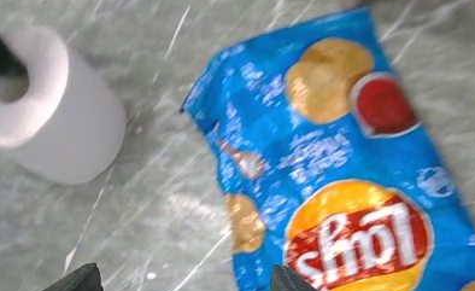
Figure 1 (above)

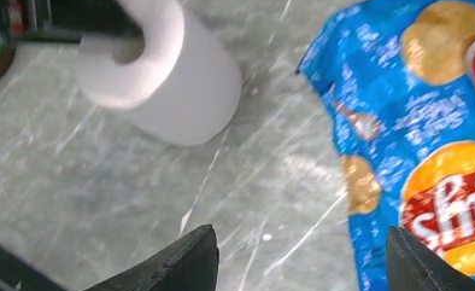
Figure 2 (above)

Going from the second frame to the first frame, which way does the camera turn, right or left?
right
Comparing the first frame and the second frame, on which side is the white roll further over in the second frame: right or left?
right
